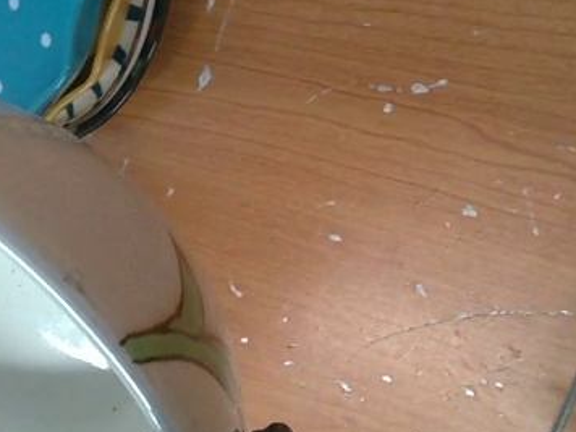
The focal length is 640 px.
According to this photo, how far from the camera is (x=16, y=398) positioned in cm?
12.4

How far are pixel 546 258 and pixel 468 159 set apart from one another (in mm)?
54

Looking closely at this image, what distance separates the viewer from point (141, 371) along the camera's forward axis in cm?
6.3

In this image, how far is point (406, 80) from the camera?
0.293 m

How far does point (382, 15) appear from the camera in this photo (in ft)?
0.952

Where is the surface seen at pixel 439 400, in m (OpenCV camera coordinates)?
(0.076, 0.094, 0.330)

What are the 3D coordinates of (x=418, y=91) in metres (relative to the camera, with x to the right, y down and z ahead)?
(0.057, -0.056, 0.293)

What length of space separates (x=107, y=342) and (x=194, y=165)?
0.988 feet

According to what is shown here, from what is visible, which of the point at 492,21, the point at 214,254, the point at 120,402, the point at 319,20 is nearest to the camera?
the point at 120,402

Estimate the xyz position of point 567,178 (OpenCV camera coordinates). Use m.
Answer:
(0.115, -0.015, 0.277)

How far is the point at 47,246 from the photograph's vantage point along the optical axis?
0.201ft

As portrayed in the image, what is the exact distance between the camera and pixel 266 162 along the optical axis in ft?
1.104

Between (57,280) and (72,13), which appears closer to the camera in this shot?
(57,280)

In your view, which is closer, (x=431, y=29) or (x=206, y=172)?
(x=431, y=29)

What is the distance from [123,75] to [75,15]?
45 mm

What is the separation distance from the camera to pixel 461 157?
0.292 meters

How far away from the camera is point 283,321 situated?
359 mm

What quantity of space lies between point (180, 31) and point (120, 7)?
4.7 cm

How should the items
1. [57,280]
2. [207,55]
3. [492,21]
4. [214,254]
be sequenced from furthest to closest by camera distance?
[214,254]
[207,55]
[492,21]
[57,280]

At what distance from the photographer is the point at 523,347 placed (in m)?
0.303

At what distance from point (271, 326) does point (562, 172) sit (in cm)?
17.1

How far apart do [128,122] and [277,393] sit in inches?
7.23

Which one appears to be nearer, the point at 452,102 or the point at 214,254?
the point at 452,102
